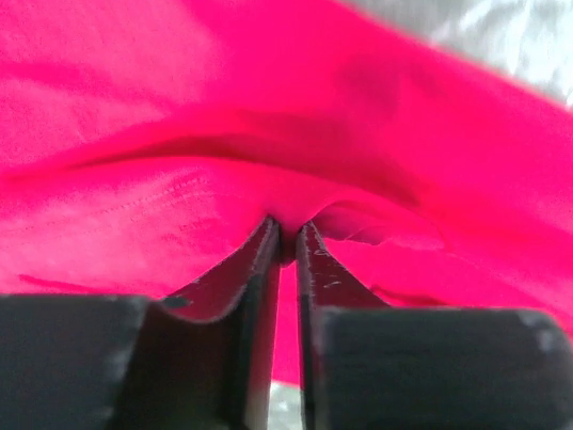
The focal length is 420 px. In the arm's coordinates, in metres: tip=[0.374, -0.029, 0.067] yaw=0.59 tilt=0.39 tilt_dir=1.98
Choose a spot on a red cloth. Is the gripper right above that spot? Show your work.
Red cloth: at (171, 93)
Going straight down, the gripper lands at: (286, 169)
Error right in the picture ~ -0.047 m
Error up in the picture ~ 0.035 m
Picture right, in the arm's axes = (cos(yaw), sin(yaw)) = (cos(0.59), sin(0.59)) = (0.831, 0.556)
Picture up, in the arm's axes = (-sin(yaw), cos(yaw)) = (-0.556, 0.831)
Move = error right * picture right + error up * picture up = -0.047 * (0.831, 0.556) + 0.035 * (-0.556, 0.831) = (-0.059, 0.003) m
Goal = tip + move = (0.374, -0.029) + (-0.059, 0.003) = (0.315, -0.026) m
Length of the move = sqrt((-0.059)**2 + 0.003**2) = 0.059 m
Lined up (within 0.02 m)? 0.059 >= 0.02, so no
